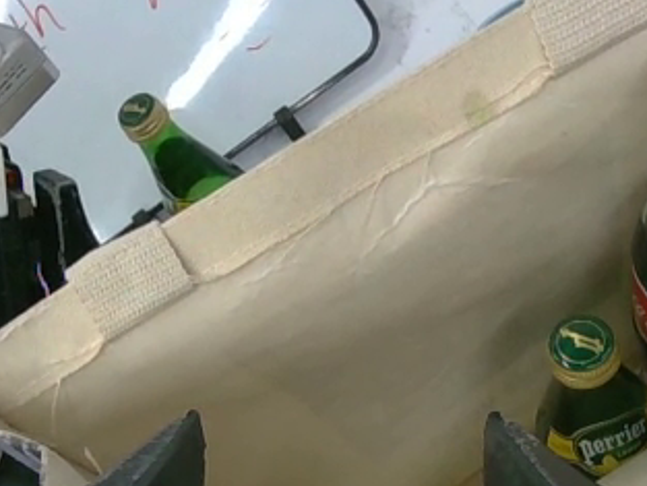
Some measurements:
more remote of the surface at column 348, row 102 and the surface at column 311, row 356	The surface at column 348, row 102.
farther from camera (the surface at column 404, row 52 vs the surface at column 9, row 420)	The surface at column 404, row 52.
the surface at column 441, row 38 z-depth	70 centimetres.
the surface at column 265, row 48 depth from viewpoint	67 centimetres.
